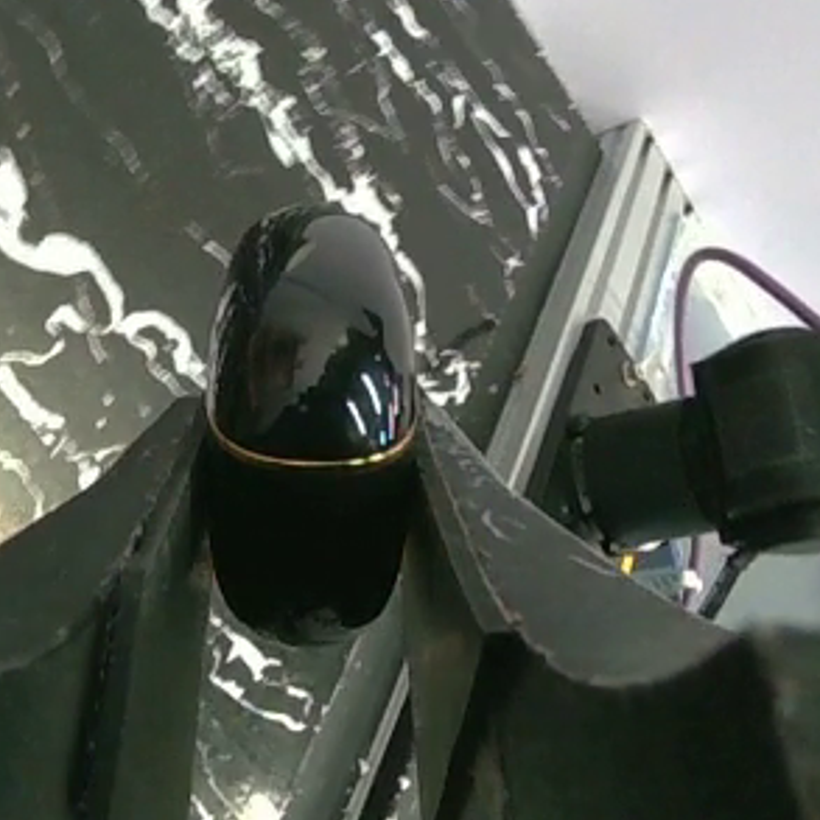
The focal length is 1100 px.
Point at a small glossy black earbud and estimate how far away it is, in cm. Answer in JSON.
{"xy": [317, 370], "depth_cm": 11.6}
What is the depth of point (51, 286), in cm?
33.7
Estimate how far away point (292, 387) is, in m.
0.116
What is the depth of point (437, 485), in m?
0.108
